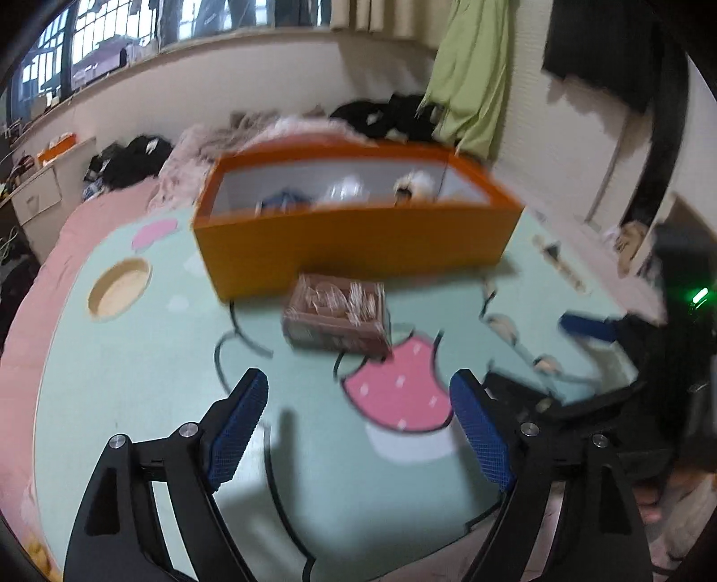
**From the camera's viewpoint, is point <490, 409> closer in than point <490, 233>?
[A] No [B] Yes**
B

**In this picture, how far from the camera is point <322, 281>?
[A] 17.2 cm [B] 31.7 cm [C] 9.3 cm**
A

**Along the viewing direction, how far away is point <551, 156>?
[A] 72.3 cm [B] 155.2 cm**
A

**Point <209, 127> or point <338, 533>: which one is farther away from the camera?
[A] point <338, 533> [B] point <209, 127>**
B

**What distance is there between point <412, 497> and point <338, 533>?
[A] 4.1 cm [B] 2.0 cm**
A

